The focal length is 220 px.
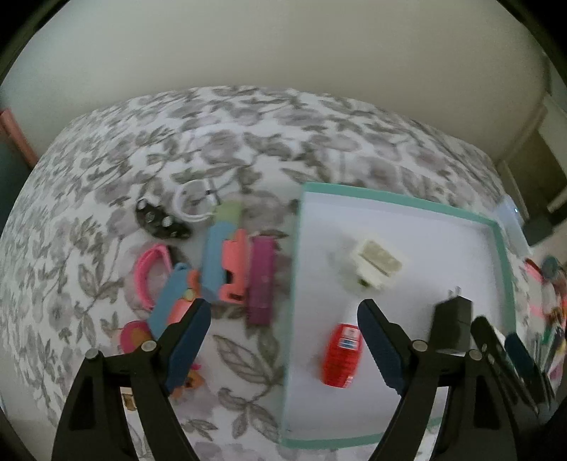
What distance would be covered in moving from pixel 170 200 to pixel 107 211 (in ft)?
0.345

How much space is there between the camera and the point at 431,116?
0.326 metres

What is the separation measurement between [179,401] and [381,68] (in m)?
0.564

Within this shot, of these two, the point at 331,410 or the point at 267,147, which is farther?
the point at 267,147

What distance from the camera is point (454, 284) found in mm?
187

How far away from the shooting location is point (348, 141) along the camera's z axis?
0.887ft

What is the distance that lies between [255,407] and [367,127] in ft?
1.262

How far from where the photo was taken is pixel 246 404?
14.6 cm

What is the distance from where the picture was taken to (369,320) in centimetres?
9.4

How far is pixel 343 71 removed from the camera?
305 mm

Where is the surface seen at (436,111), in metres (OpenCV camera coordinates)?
(0.326, -0.282, 0.311)

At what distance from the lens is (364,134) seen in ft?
0.920

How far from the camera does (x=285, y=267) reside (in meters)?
0.198

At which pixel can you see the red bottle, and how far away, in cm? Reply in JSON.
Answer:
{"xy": [341, 355], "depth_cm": 14.6}

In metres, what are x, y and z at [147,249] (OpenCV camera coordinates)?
(-0.145, 0.006, 0.201)

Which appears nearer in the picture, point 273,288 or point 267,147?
point 273,288

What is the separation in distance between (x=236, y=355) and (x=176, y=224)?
0.128m

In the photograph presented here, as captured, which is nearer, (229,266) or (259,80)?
(229,266)
